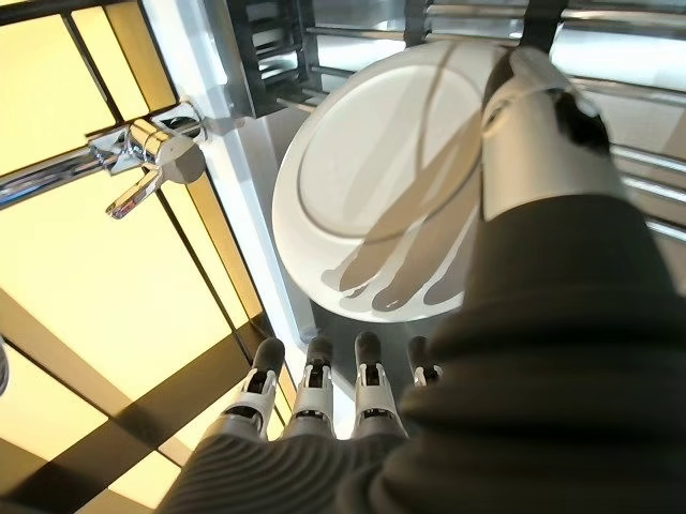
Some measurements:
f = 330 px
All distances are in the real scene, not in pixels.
Estimate the distance that separates point x=456, y=29 and point x=652, y=314. -> about 24.5cm
Could you estimate how far point x=89, y=159 is from the camera? -> about 31.0cm
How far does the camera sit from point x=652, y=314? -> about 4.6cm
What depth would a depth sensor at the camera report for point x=456, y=29? -> about 22.5cm
